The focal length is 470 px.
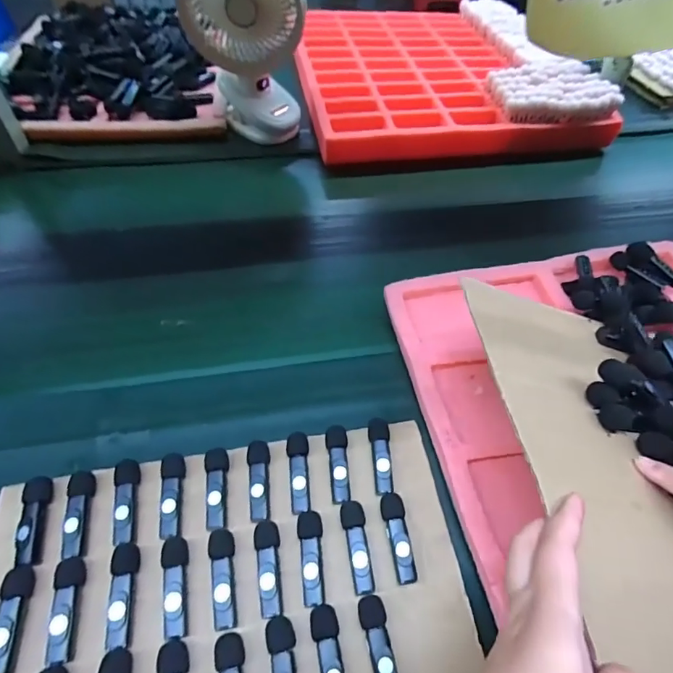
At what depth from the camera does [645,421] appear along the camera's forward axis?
33.5 centimetres

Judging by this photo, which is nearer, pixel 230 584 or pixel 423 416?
pixel 230 584

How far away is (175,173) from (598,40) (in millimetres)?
796

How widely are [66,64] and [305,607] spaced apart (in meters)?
0.828

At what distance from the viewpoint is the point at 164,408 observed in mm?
463

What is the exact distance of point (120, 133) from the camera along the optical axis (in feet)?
2.423

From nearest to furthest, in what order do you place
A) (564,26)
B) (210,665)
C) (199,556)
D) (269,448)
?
(564,26) < (210,665) < (199,556) < (269,448)

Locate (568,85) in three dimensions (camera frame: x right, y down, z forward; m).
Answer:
(0.370, -0.399, 0.722)

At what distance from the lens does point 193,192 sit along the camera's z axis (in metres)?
0.958

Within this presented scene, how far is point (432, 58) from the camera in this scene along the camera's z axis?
84.7 cm

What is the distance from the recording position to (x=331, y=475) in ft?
1.322

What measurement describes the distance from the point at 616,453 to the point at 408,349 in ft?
0.664

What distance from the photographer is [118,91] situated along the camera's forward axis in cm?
73.5

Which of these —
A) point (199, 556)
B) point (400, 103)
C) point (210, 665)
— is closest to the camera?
point (210, 665)

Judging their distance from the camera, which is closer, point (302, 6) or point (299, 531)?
point (299, 531)

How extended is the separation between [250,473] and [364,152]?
0.497 metres

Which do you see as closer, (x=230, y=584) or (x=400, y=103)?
(x=230, y=584)

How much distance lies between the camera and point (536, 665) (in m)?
0.184

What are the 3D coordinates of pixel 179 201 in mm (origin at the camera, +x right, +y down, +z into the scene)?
(-305, -267, 948)

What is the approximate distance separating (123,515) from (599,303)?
1.523 ft

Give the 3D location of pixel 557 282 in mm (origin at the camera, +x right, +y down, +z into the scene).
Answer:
(251, -62, 520)

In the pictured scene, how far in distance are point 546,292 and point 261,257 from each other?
0.491 metres

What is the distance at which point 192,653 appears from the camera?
338mm
